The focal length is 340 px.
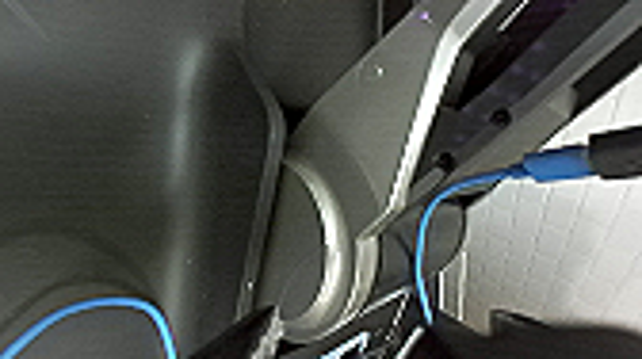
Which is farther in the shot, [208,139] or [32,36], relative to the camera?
[208,139]

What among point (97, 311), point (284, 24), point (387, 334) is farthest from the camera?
point (387, 334)

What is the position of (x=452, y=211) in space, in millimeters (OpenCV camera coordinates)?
(104, 17, 261)

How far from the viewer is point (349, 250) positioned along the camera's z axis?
0.18m

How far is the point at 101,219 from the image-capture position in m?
0.17

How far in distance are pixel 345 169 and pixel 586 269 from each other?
1.24 m

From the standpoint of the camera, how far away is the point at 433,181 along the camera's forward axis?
0.17 m

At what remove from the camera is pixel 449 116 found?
16.6 cm

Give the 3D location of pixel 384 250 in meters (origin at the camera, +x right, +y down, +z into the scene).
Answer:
(0.038, 0.034, 0.193)

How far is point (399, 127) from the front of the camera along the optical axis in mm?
170

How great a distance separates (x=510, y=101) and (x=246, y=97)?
0.13 metres

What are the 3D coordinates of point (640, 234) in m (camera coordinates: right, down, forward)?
(0.847, 0.119, 0.891)

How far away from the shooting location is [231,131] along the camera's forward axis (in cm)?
19.3

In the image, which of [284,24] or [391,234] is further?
[284,24]

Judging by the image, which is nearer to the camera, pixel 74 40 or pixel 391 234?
pixel 74 40

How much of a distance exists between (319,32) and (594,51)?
210mm

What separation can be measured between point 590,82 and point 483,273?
4.665ft

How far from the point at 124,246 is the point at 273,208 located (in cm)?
8.3

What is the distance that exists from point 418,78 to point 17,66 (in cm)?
17.5

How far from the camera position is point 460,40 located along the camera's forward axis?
0.16 meters

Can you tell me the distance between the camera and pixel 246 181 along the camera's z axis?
0.19 m

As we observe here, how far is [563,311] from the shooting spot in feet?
4.07

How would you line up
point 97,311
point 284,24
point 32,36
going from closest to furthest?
point 32,36 → point 97,311 → point 284,24
